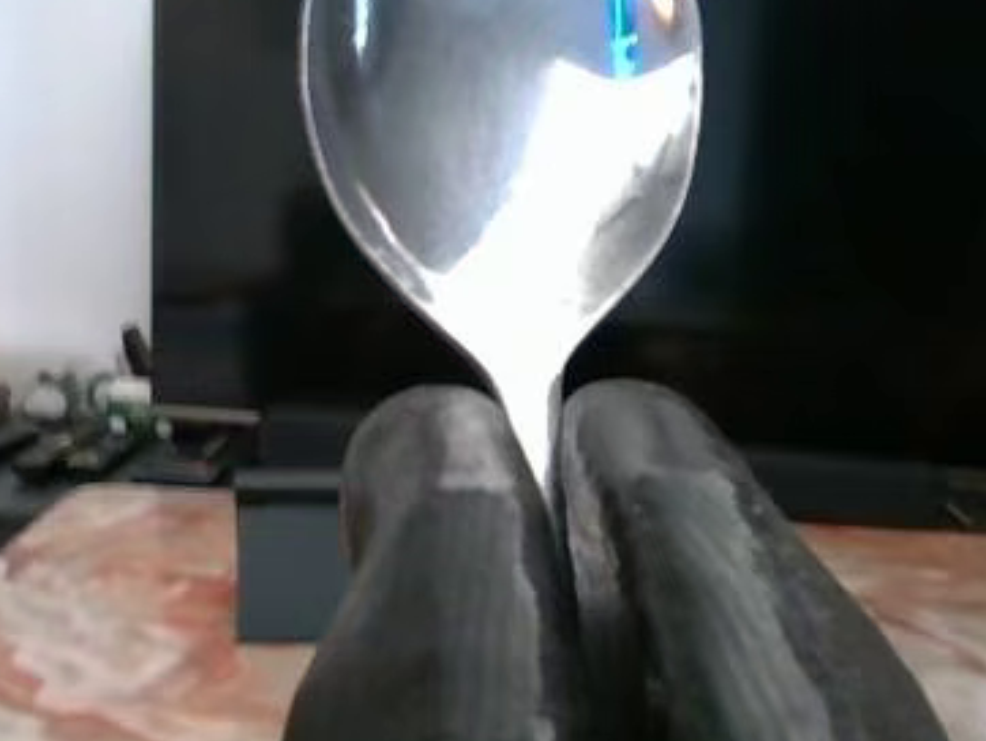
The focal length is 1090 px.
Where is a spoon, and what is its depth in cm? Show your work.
Position in the image: (497, 91)
Endpoints: (311, 143), (695, 143)
Size in the image = 695 - 311 = 384 px
Physical size ~ 4.0 cm
Distance from the camera = focal length * physical size / size in the image = 1090 * 4.0 / 384 = 11.4 cm
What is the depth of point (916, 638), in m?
0.563
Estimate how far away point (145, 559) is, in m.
0.634
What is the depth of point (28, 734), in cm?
43.8
